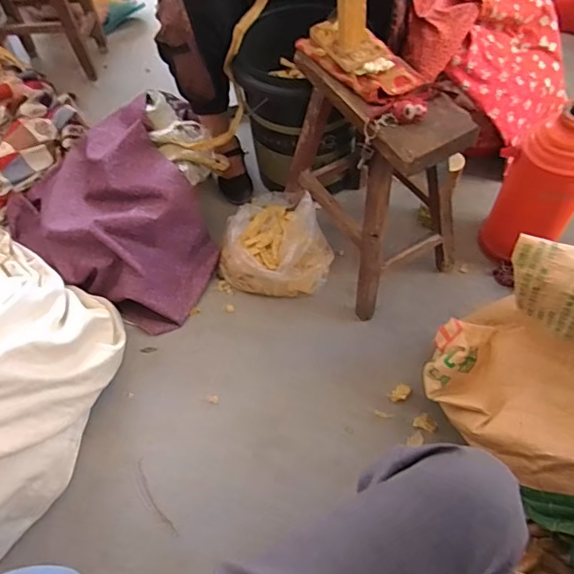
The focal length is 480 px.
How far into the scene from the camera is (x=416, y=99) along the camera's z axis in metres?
0.770

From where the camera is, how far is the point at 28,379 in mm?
788

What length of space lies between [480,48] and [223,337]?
0.893 meters

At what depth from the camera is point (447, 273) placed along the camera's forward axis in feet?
3.688

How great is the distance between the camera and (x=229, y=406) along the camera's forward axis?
98.0 cm

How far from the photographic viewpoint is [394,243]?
1.234 meters

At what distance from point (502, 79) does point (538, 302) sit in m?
0.675

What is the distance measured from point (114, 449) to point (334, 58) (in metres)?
0.844

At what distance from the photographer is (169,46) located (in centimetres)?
101.5

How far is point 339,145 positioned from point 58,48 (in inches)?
52.32

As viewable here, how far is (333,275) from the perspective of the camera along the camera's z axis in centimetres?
113.1

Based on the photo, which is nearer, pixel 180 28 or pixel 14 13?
pixel 180 28

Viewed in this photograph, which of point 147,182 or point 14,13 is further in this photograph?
point 14,13

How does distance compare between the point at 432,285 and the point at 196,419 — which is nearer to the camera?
the point at 196,419

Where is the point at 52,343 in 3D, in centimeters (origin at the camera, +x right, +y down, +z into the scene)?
(-41.4, 10.0, 84.4)

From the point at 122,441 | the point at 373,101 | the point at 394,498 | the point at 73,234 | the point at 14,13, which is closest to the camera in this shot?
the point at 394,498

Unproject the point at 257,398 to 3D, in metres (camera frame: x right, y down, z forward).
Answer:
(-0.062, 0.231, 0.990)

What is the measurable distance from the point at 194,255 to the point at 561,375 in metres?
0.816

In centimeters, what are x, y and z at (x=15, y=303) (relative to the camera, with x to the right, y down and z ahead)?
(-47.2, 2.9, 83.1)

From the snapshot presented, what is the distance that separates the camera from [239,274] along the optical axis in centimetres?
110.5

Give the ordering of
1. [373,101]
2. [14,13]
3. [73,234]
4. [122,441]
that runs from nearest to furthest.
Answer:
[373,101]
[122,441]
[73,234]
[14,13]

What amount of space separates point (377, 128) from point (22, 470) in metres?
0.815

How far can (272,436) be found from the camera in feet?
3.124
